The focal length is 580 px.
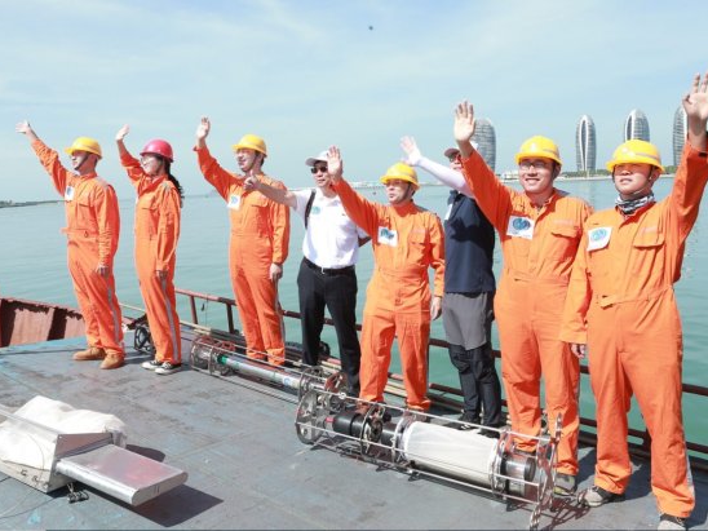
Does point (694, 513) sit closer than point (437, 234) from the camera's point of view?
Yes

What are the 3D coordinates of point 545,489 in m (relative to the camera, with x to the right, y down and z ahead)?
(0.87, 1.01, 2.63)

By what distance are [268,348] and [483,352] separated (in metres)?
2.09

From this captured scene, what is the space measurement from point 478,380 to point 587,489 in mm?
920

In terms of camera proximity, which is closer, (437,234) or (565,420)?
(565,420)

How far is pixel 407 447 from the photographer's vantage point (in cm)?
308

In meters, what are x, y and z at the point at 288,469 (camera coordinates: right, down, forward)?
(-0.37, 1.17, 3.31)

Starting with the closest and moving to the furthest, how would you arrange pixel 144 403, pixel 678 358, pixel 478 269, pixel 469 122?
1. pixel 678 358
2. pixel 469 122
3. pixel 478 269
4. pixel 144 403

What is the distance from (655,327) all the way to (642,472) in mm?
1133

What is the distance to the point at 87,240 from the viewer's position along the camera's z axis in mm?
5152

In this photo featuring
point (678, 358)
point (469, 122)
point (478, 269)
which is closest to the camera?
point (678, 358)

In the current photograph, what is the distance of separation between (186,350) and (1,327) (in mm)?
4246

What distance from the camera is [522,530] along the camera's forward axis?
266 cm

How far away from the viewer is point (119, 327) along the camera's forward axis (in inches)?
213

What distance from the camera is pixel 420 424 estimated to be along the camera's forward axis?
313 centimetres

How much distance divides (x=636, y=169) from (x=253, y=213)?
3.00m

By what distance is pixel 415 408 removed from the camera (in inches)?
154

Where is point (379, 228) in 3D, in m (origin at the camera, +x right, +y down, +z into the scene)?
(0.17, -0.25, 3.86)

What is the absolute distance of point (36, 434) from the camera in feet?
10.4

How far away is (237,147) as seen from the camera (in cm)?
479

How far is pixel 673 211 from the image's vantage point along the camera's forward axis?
259cm

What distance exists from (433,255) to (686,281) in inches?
699

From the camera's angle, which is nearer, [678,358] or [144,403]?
[678,358]
